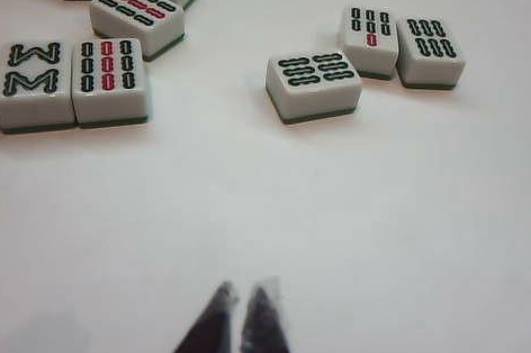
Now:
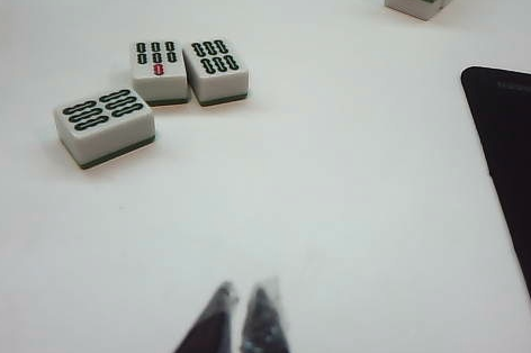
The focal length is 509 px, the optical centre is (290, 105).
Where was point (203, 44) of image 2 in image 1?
[419, 22]
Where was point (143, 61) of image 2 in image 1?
[357, 27]
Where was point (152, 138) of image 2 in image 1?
[353, 109]
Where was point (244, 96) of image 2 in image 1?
[452, 86]
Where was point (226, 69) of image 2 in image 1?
[442, 54]
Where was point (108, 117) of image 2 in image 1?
[320, 78]
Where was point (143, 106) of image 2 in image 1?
[354, 74]
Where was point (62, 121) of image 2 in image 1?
[276, 72]
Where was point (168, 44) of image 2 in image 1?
[382, 15]
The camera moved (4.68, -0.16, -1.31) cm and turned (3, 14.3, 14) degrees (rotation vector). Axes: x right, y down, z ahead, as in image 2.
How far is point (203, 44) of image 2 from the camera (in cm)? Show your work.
Match in image 1: (419, 22)
Lens distortion: small
With the camera's turn undone = (419, 22) rotated by (-3, -14.3, -14) degrees = (270, 38)
Disparity in x = 270 - 203 = 67 px
Pixels from centre = 270 - 290 = -20 px
Depth = (focal length × move right - pixels from centre × move ahead) / disparity = (509 × 4.68 - (-20) × (-1.31)) / 67 = (2382.12 - 26.2) / 67 = 2355.92 / 67 = 35.2 cm
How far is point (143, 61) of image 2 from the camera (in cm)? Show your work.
Match in image 1: (357, 27)
Lens distortion: small
With the camera's turn undone = (357, 27) rotated by (-3, -14.3, -14) degrees = (213, 55)
Disparity in x = 213 - 143 = 70 px
Pixels from centre = 213 - 290 = -77 px
Depth = (focal length × move right - pixels from centre × move ahead) / disparity = (509 × 4.68 - (-77) × (-1.31)) / 70 = (2382.12 - 100.87) / 70 = 2281.25 / 70 = 32.6 cm
